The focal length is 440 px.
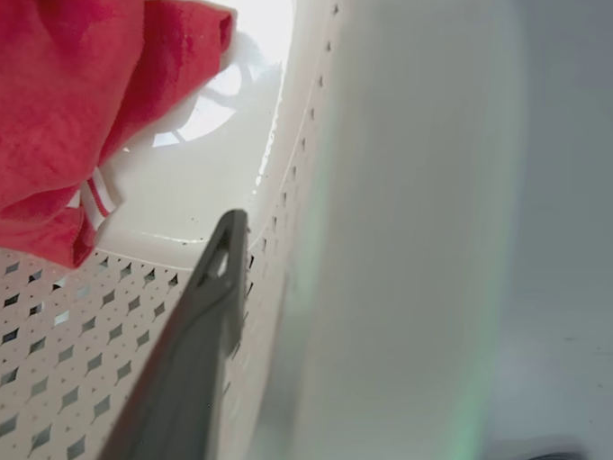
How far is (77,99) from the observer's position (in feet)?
0.515

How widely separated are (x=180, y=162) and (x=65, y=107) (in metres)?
0.063

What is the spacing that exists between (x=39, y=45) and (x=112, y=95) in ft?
0.100

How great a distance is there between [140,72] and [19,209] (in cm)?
7.5

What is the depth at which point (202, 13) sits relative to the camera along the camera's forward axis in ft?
0.570

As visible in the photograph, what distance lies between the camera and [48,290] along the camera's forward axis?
0.194 m

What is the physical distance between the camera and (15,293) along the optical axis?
188 millimetres

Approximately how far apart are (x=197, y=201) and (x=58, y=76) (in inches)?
3.32

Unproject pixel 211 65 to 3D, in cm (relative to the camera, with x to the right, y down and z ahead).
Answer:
(-4.0, -7.0, 18.2)

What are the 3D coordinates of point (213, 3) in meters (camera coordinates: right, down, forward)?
(-0.039, -0.096, 0.180)

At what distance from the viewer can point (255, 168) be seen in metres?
0.205

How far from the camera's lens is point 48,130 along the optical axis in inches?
6.04

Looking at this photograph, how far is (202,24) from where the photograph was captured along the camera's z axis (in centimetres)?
17.5

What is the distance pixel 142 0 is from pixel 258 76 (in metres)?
0.056

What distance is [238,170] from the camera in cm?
20.7

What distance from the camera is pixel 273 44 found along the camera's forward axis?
18.5 centimetres

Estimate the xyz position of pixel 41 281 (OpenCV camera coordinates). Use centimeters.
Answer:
(-12.2, 2.4, 19.6)
